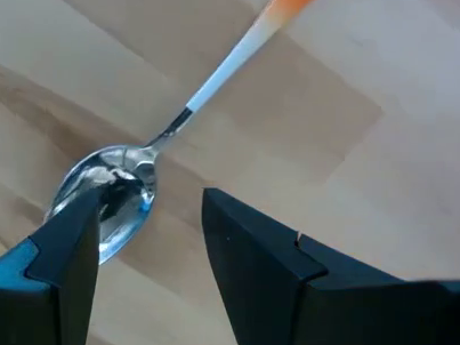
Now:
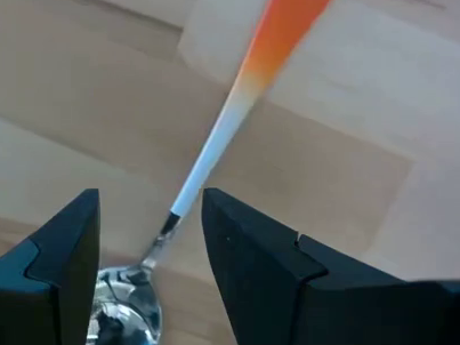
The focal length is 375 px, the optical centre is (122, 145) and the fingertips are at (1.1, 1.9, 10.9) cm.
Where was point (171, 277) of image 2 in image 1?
[171, 165]
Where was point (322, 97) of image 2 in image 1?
[329, 41]
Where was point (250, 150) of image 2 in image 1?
[259, 72]
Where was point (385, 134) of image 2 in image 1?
[369, 84]
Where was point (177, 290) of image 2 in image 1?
[173, 178]
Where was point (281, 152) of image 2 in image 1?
[283, 80]
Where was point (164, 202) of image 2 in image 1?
[181, 98]
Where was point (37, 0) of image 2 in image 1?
out of view
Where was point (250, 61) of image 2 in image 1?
out of view
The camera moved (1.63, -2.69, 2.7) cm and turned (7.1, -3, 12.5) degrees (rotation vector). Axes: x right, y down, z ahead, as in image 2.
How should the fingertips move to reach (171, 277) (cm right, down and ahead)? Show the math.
Same point in image 1: (171, 165)
Lens distortion: small
Corrected for the turn = (171, 165) rotated by (-7.1, 3, -12.5) degrees = (200, 199)
Parallax in y = 199 - 277 = -78 px
Pixels from centre = 199 - 145 = 54 px
Depth = (focal length * move down - pixels from centre * move ahead) / parallax = (375 * (-2.69) - 54 * 2.7) / (-78) = (-1008.75 - 145.8) / (-78) = -1154.55 / (-78) = 14.8 cm
Right of the camera = (x - centre x) * depth / focal length = (171 - 122) * 14.8 / 375 = 1.9 cm
Down from the camera = (y - centre y) * depth / focal length = (277 - 145) * 14.8 / 375 = 5.2 cm
Offset = (right, down, depth) - fingertips = (1.9, 5.2, 14.8) - (1.1, 1.9, 10.9) = (0.8, 3.3, 3.9) cm
Is that point where the fingertips would close? no
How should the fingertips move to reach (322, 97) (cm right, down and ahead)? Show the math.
Same point in image 1: (329, 41)
Lens distortion: small
Corrected for the turn = (329, 41) rotated by (-7.1, 3, -12.5) degrees = (325, 43)
Parallax in y = 43 - 97 = -54 px
Pixels from centre = 43 - 145 = -102 px
Depth = (focal length * move down - pixels from centre * move ahead) / parallax = (375 * (-2.69) - (-102) * 2.7) / (-54) = (-1008.75 - (-275.4)) / (-54) = -733.35 / (-54) = 13.6 cm
Right of the camera = (x - centre x) * depth / focal length = (322 - 122) * 13.6 / 375 = 7.3 cm
Down from the camera = (y - centre y) * depth / focal length = (97 - 145) * 13.6 / 375 = -1.7 cm
Offset = (right, down, depth) - fingertips = (7.3, -1.7, 13.6) - (1.1, 1.9, 10.9) = (6.2, -3.6, 2.7) cm
Is that point where the fingertips would close? no
